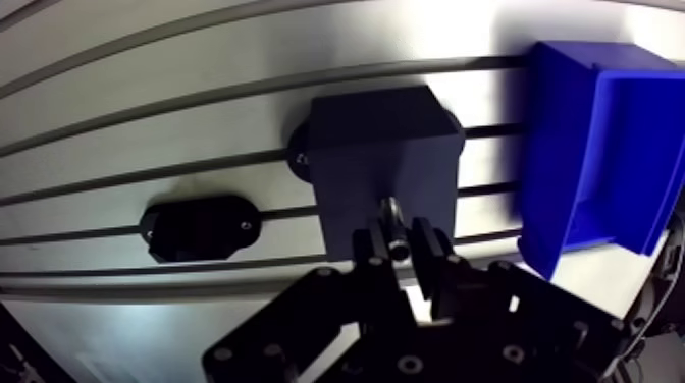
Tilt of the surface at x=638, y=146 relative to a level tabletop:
84 degrees
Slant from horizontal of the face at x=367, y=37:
0 degrees
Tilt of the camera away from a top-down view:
35 degrees
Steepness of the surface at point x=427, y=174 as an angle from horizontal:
1 degree
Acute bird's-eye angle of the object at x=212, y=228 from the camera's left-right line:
2 degrees
